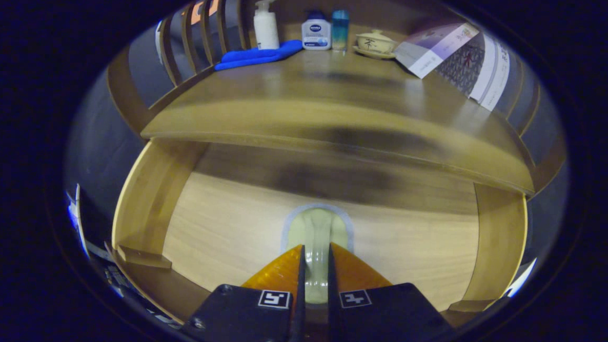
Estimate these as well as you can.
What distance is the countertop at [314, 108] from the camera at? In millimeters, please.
123mm

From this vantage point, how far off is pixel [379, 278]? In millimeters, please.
74mm

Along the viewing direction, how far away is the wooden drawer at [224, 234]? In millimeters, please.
182mm

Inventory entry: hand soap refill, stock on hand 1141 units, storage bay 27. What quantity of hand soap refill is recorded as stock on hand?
1141 units

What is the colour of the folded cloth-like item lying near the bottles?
Blue

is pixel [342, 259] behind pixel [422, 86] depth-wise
nope

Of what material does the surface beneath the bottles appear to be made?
Light-coloured wood

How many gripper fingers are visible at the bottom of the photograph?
Two gripper fingers are visible.

